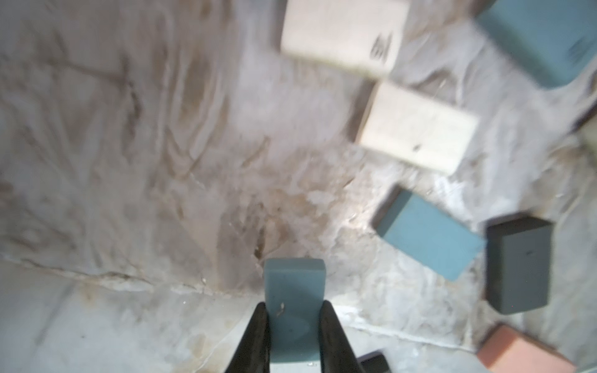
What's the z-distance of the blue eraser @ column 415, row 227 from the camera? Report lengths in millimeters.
95 mm
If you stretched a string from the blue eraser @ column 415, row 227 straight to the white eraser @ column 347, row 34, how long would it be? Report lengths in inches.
3.1 in
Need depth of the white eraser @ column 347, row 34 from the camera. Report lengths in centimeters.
7.6 cm
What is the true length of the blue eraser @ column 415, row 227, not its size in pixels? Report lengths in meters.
0.045 m
